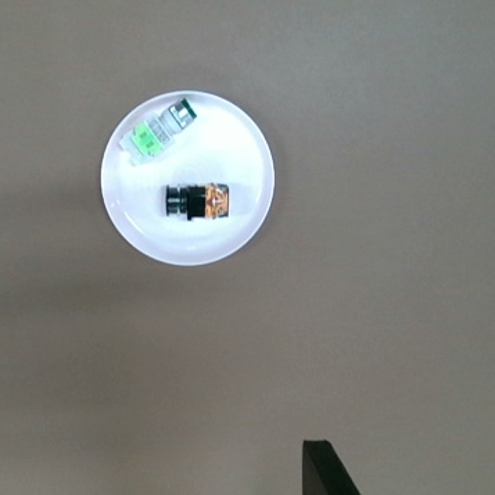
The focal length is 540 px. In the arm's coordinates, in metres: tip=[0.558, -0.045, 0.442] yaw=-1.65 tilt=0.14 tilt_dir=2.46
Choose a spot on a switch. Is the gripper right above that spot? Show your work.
Switch: at (196, 201)
Where the gripper would land: (198, 217)
Gap right in the picture ≈ -0.002 m
Gap up in the picture ≈ 0.021 m
Picture right, in the arm's axes = (cos(yaw), sin(yaw)) = (cos(-1.65), sin(-1.65)) = (-0.079, -0.997)
Picture up, in the arm's axes = (-sin(yaw), cos(yaw)) = (0.997, -0.079)
Move = gap right × picture right + gap up × picture up = -0.002 × (-0.079, -0.997) + 0.021 × (0.997, -0.079) = (0.021, 0.000) m
New position = tip + move = (0.558, -0.045) + (0.021, 0.000) = (0.579, -0.045) m
Distance to move = √(0.021² + 0.000²) = 0.021 m
Lined up (within 0.02 m)? 0.021 ≥ 0.02, so no
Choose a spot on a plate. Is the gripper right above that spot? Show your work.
Plate: at (247, 230)
Where the gripper would land: (198, 217)
Gap right in the picture ≈ 0.054 m
Gap up in the picture ≈ -0.013 m
Picture right, in the arm's axes = (cos(yaw), sin(yaw)) = (cos(-1.65), sin(-1.65)) = (-0.079, -0.997)
Picture up, in the arm's axes = (-sin(yaw), cos(yaw)) = (0.997, -0.079)
Move = gap right × picture right + gap up × picture up = 0.054 × (-0.079, -0.997) + (-0.013) × (0.997, -0.079) = (-0.017, -0.053) m
New position = tip + move = (0.558, -0.045) + (-0.017, -0.053) = (0.541, -0.098) m
Distance to move = √((-0.017)² + (-0.053)²) = 0.056 m
Lined up (within 0.02 m)? 0.056 ≥ 0.02, so no
